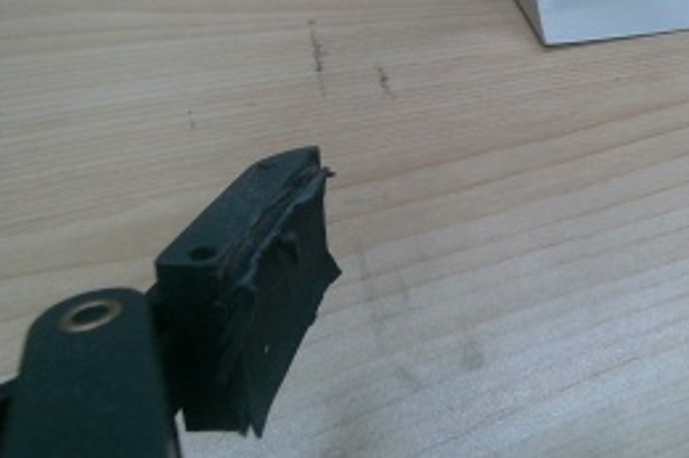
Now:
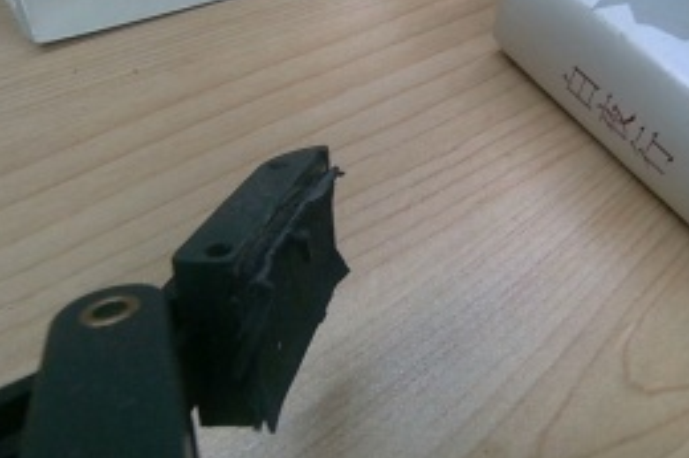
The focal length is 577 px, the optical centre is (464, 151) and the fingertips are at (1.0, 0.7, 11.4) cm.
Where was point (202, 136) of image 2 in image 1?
[682, 140]
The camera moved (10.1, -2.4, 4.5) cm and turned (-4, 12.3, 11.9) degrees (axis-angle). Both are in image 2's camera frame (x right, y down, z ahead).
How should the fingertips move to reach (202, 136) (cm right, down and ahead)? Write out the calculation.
In image 1: (682, 140)
Lens distortion: small
Without the rotation = (682, 140) rotated by (4, -12.3, -11.9) degrees = (540, 71)
Disparity in x = 540 − 202 = 338 px
Pixels from centre = 540 − 464 = 76 px
Depth = (focal length × move right − pixels from centre × move ahead) ÷ disparity = (577 × 10.1 − 76 × 4.5) ÷ 338 = (5827.7 − 342) ÷ 338 = 5485.7 ÷ 338 = 16.2 cm
Right of the camera = (x − centre x) × depth ÷ focal length = (202 − 464) × 16.2 ÷ 577 = -7.4 cm
Down from the camera = (y − centre y) × depth ÷ focal length = (136 − 151) × 16.2 ÷ 577 = -0.4 cm
From the fingertips = (right, down, depth) − fingertips = (-7.4, -0.4, 16.2) − (1.0, 0.7, 11.4) = (-8.4, -1.1, 4.8) cm
Between the fingers? no
